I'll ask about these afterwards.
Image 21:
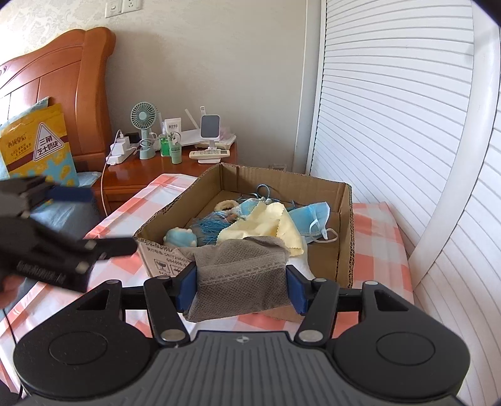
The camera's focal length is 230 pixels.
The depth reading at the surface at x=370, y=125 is 20.2 in.
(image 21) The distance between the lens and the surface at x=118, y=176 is 27.5 in.
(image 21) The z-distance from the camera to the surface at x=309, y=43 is 29.1 in.
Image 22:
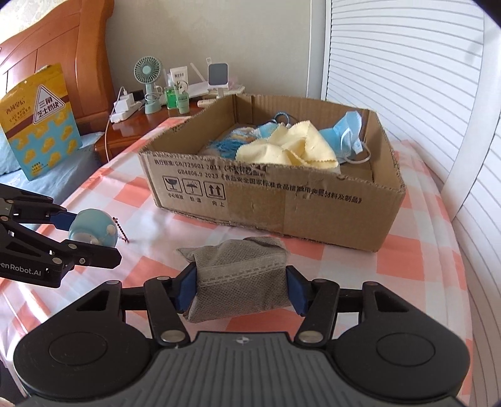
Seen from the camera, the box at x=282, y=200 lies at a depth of 7.8 in.
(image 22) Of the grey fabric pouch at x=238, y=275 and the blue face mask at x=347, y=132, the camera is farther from the blue face mask.
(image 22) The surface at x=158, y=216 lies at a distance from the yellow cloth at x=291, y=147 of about 6.9 in.
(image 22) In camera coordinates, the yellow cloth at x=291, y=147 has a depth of 10.1 in.
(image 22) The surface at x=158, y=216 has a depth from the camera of 10.4 in.
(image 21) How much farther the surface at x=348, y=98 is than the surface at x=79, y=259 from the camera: 19.2 in.
